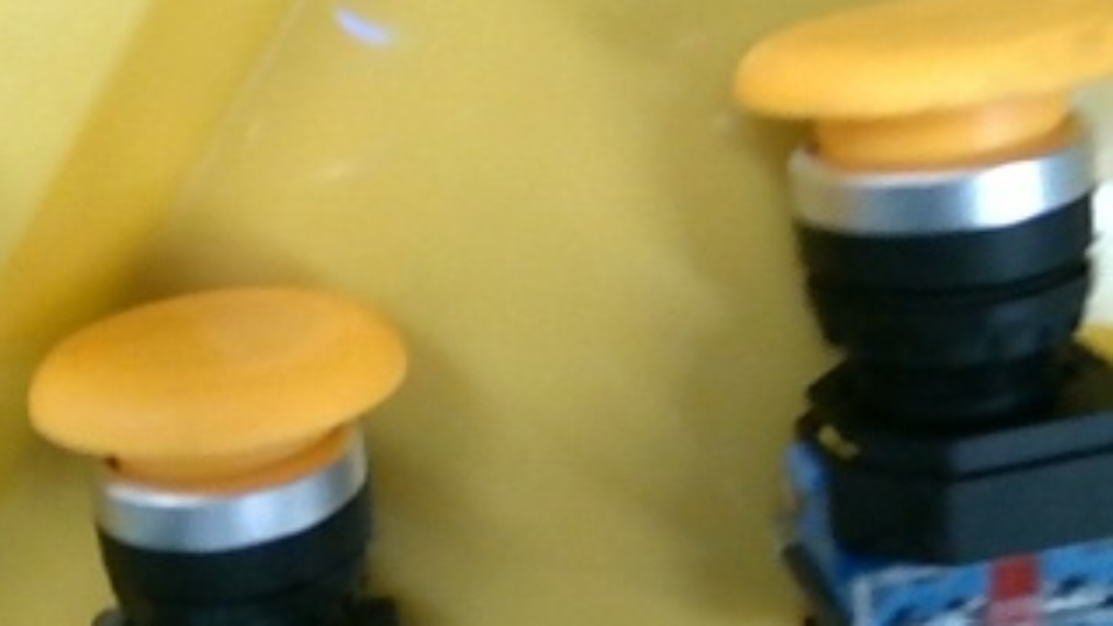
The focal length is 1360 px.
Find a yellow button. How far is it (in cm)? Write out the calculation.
Location: (208, 386)
Edges: (33, 388), (397, 388)
Size in the image = 397 - 33 = 364 px
True size ≈ 3.6 cm
Depth = focal length × true size / size in the image = 1360 × 3.6 / 364 = 13.5 cm
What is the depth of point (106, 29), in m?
0.12
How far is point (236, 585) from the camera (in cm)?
13.6
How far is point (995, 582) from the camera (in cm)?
13.8
